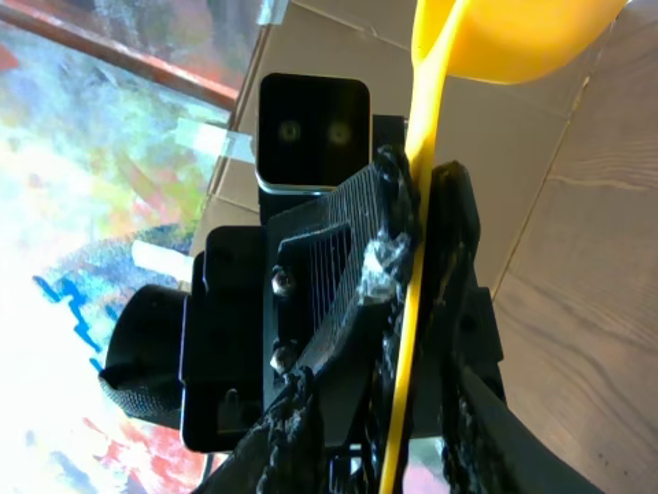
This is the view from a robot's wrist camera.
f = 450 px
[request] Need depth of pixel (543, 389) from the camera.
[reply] 0.623 m
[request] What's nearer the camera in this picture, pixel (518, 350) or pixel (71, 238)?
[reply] Pixel (518, 350)
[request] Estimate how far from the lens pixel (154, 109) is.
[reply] 0.851 m
